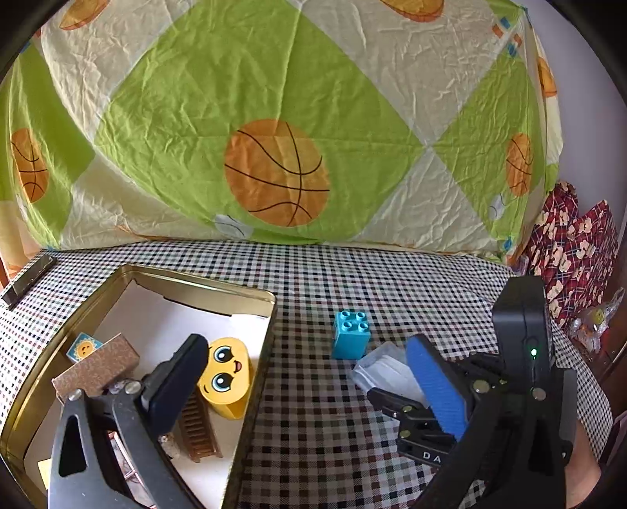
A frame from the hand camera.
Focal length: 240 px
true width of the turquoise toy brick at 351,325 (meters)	0.033
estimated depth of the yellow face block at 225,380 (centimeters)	15.1
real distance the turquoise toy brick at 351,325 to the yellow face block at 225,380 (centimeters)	12.0
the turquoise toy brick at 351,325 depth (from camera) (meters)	0.213
